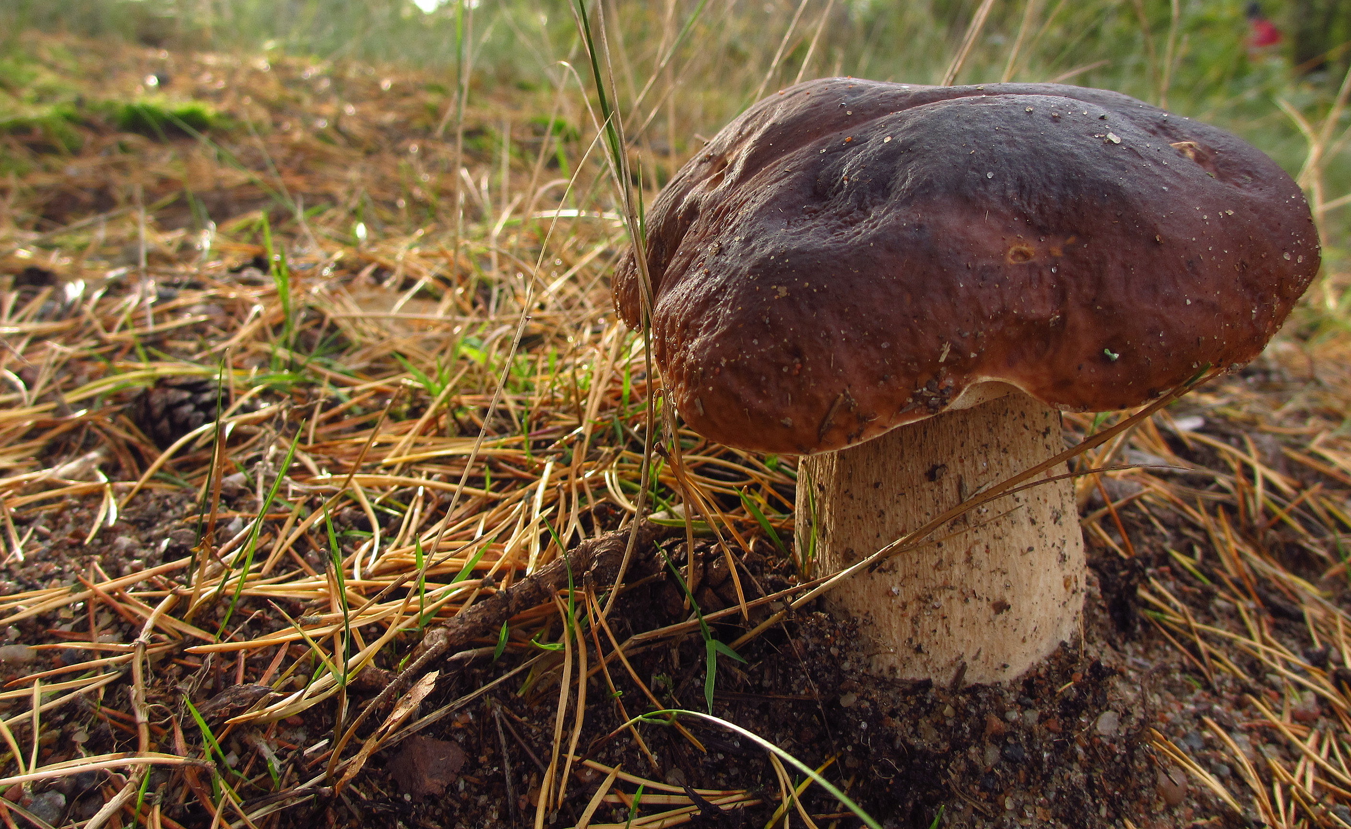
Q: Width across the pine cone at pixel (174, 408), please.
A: Maybe 2.4 centimeters.
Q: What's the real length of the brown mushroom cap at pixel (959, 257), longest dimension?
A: Around 16.0 centimeters, longest side.
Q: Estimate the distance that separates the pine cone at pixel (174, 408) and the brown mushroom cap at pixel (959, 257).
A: 30.7 centimeters
